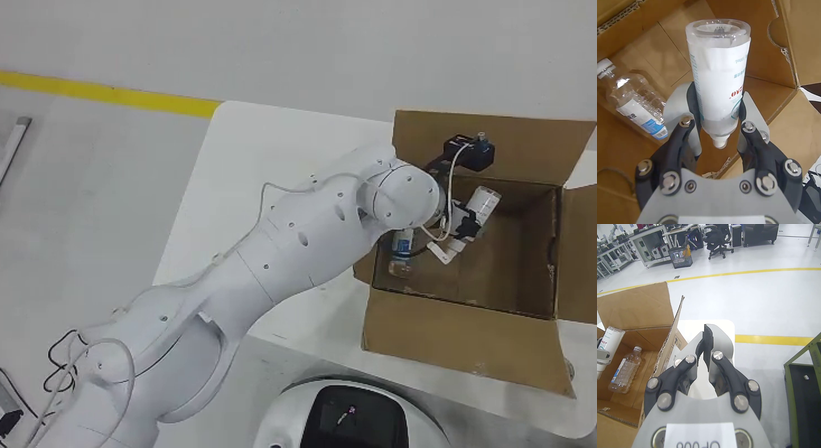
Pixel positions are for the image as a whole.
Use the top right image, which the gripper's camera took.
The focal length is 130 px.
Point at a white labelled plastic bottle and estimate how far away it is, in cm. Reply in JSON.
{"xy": [718, 65], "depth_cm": 8.2}
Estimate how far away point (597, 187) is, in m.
0.122
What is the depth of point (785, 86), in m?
0.265
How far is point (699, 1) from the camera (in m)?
0.258
